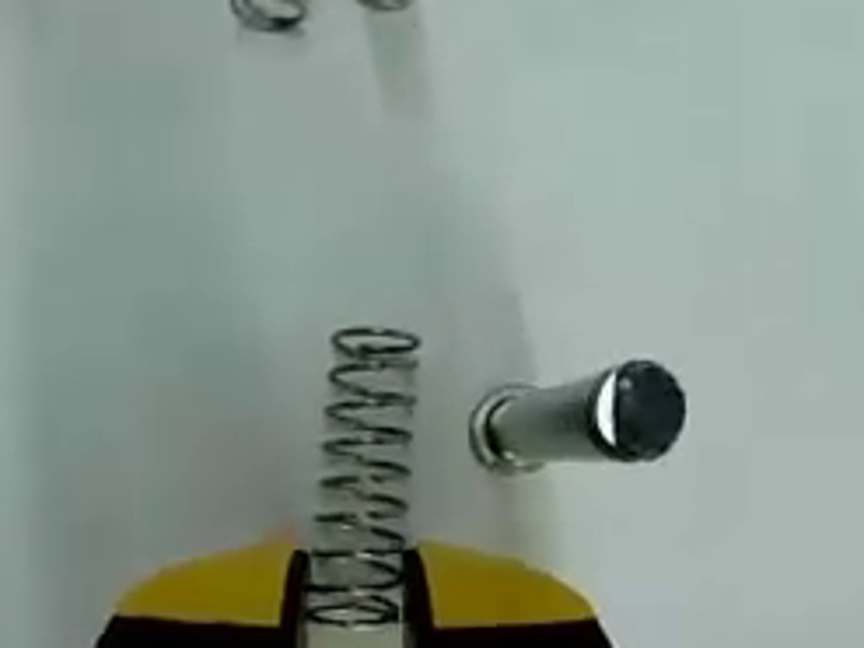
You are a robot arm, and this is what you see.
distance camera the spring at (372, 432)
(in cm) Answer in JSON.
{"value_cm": 13.0}
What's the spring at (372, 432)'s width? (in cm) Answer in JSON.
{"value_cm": 1.6}
